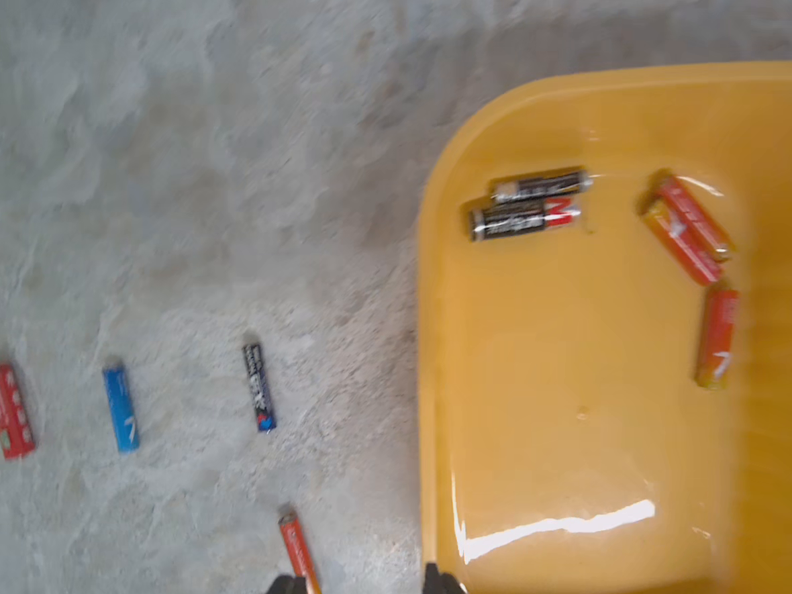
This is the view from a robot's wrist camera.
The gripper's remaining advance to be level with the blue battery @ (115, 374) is 133 millimeters.
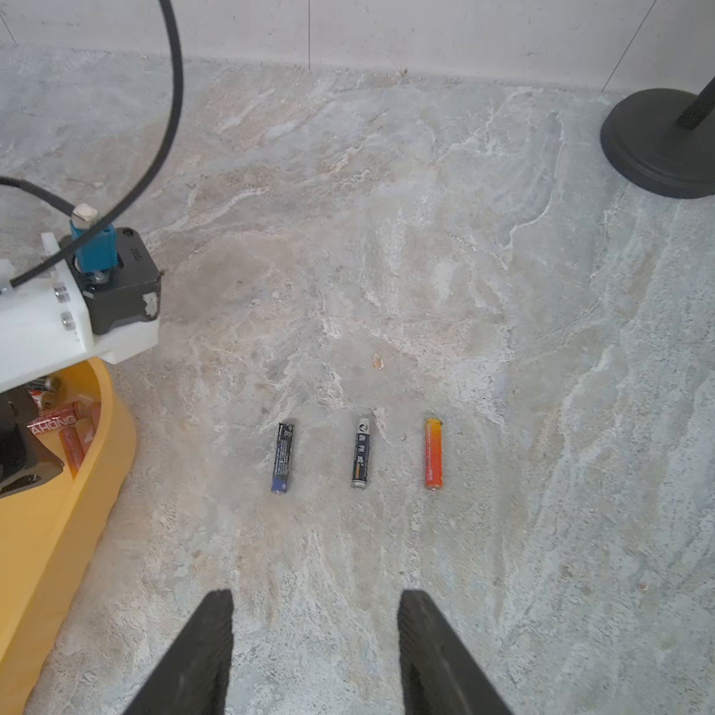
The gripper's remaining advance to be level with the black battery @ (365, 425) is 169 millimeters.
